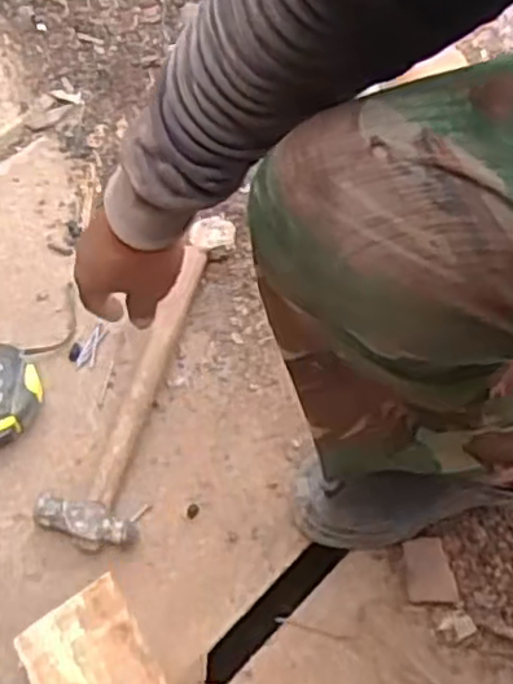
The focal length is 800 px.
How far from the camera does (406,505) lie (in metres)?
0.791

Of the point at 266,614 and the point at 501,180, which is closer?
the point at 501,180

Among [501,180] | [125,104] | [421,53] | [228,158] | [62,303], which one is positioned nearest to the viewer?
[501,180]

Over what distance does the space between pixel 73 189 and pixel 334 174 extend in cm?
62.6

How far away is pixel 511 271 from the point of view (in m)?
0.406

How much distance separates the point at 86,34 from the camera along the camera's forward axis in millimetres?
1039

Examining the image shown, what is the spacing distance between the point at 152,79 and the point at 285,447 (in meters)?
0.511

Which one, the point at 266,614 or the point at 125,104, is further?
the point at 125,104

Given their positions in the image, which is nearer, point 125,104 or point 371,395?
point 371,395

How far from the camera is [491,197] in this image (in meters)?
0.390

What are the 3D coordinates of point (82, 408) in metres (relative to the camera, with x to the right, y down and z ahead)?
(-0.186, 0.067, 0.858)

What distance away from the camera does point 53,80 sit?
3.340 ft

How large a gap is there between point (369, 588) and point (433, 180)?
52.7 cm

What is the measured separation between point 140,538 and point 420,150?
0.545 m

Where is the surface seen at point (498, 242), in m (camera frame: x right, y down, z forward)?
(0.117, -0.050, 0.397)

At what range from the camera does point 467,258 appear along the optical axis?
1.313ft

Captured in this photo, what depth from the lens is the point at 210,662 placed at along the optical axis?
0.791 meters

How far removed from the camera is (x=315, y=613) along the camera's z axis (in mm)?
811

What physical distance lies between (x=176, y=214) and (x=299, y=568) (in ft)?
1.405

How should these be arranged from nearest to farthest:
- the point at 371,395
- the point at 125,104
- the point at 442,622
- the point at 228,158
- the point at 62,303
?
the point at 228,158 < the point at 371,395 < the point at 442,622 < the point at 62,303 < the point at 125,104

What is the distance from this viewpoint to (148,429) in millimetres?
852

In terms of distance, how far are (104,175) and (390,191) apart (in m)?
0.644

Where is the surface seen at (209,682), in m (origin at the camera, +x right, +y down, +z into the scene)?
(-0.046, 0.305, 0.786)
